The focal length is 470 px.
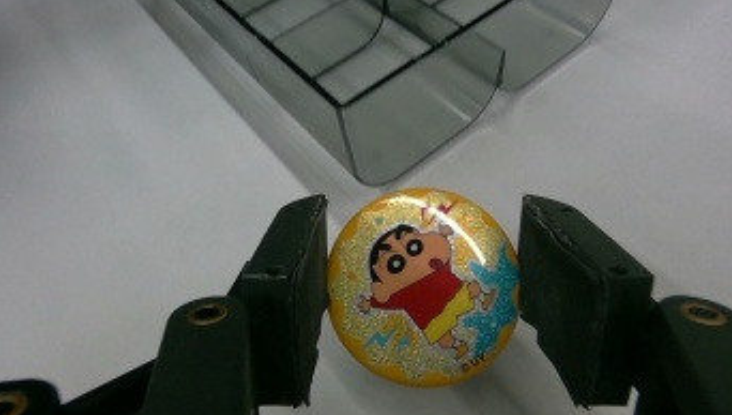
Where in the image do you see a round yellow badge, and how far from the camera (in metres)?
[422, 285], 0.087 metres

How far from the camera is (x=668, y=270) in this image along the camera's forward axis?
124 millimetres

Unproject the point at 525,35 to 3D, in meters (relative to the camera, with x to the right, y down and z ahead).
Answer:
(0.050, -0.054, 0.144)

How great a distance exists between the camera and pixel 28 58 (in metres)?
0.22

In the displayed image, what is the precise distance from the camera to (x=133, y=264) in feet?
0.49

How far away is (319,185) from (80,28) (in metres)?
0.16

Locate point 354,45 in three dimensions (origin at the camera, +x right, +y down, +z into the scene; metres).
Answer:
(-0.005, -0.066, 0.190)

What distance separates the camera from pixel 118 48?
21.6 cm

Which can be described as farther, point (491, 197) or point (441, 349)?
point (491, 197)

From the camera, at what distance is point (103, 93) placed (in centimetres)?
19.9

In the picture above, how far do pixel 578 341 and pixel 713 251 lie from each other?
86 millimetres

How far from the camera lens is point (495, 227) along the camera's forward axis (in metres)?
0.09

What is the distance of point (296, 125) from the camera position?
173mm

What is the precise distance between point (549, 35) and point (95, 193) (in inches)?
6.61

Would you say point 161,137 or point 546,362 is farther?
point 161,137

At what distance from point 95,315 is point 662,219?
0.559ft

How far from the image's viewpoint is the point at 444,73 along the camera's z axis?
129 mm

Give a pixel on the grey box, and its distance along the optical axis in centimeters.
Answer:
(377, 41), 19.0 centimeters

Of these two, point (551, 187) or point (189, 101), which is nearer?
point (551, 187)
